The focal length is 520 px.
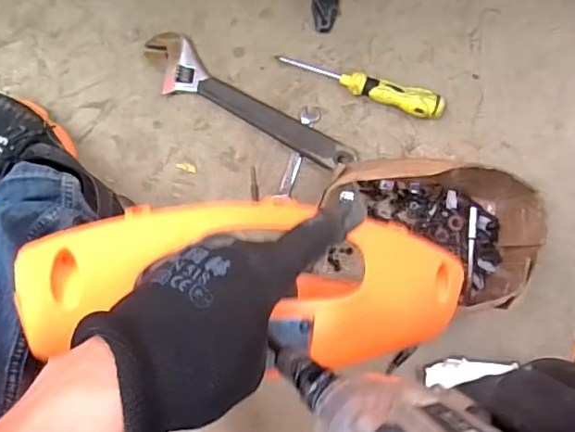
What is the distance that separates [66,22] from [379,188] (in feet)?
1.480

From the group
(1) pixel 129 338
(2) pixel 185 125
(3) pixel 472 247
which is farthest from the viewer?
(2) pixel 185 125

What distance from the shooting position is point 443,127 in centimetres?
62.5

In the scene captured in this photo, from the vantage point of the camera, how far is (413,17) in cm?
64.4

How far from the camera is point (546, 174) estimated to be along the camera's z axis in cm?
60.8

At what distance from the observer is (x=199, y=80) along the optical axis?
25.11 inches

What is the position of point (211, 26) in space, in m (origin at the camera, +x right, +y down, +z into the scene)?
(-0.096, -0.239, 0.657)

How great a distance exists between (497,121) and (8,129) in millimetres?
558

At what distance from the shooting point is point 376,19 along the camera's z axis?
2.114ft

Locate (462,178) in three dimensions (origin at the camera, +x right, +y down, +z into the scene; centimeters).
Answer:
(19.3, -4.1, 59.3)

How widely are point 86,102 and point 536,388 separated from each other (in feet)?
1.975

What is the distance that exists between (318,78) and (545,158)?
0.275m

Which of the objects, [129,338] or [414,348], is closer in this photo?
[129,338]

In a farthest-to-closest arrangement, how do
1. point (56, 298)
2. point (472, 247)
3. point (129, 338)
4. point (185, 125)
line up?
point (185, 125) > point (472, 247) > point (56, 298) > point (129, 338)

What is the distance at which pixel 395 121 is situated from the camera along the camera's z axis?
630 millimetres

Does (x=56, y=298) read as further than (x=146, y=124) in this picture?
No

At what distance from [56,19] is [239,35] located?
0.242 meters

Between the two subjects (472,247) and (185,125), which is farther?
(185,125)

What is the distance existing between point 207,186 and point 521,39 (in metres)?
0.408

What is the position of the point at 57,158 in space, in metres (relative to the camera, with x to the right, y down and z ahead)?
(-0.246, -0.062, 0.548)

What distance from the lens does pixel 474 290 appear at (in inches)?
23.24

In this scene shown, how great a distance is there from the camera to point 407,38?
64.0 cm

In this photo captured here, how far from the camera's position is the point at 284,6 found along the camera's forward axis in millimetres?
645
